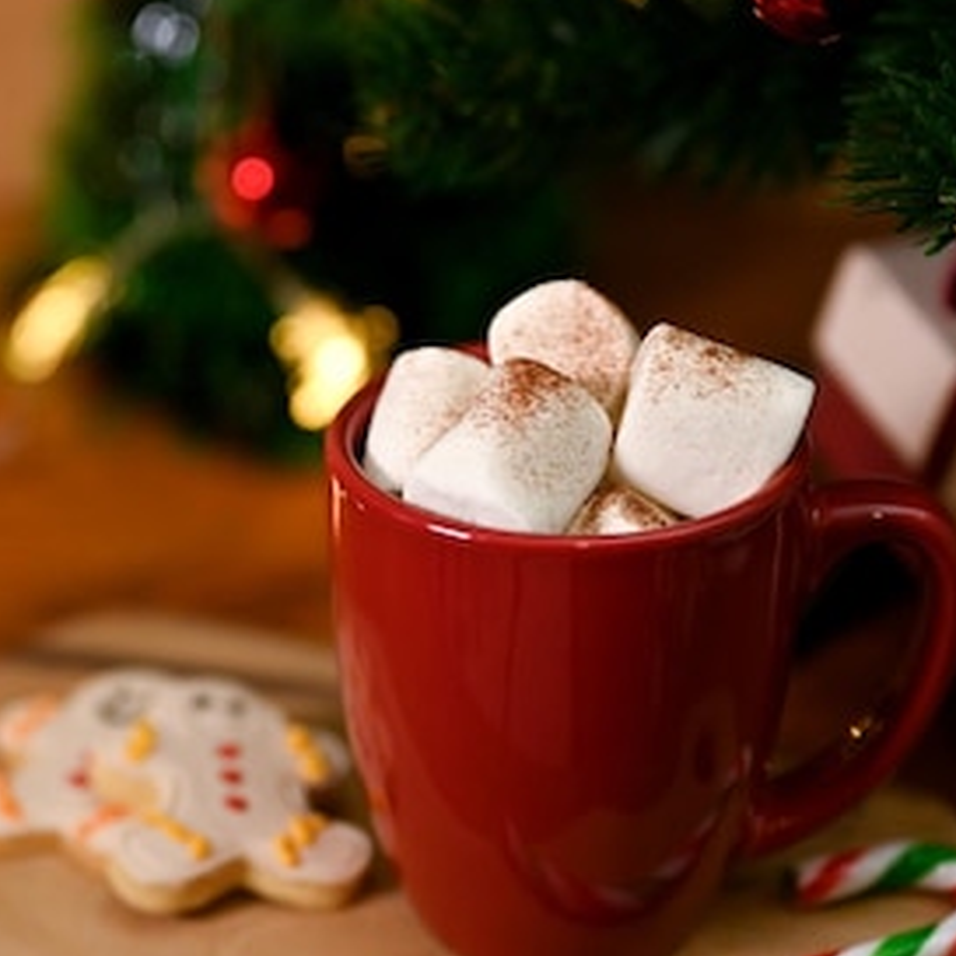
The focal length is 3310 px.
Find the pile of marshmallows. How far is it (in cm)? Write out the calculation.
Pixel: (583, 421)
Edges: (369, 428), (810, 407)
Apparent span = sqrt((810 - 369)^2 + (428 - 407)^2) = 441 px
True span: about 7.7 cm
Depth = focal length * true span / apparent span = 3310 * 7.7 / 441 = 57.8 cm
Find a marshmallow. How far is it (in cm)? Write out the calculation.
Pixel: (705, 421)
Edges: (618, 449), (810, 390)
Apparent span = sqrt((810 - 618)^2 + (449 - 390)^2) = 201 px
True span: about 3.5 cm
Depth = focal length * true span / apparent span = 3310 * 3.5 / 201 = 57.6 cm
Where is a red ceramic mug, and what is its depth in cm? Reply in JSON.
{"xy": [607, 705], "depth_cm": 57.6}
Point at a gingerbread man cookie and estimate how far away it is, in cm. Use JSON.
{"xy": [166, 793], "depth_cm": 65.2}
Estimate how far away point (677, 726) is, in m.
0.584
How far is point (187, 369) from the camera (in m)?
0.837
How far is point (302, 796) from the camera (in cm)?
66.1
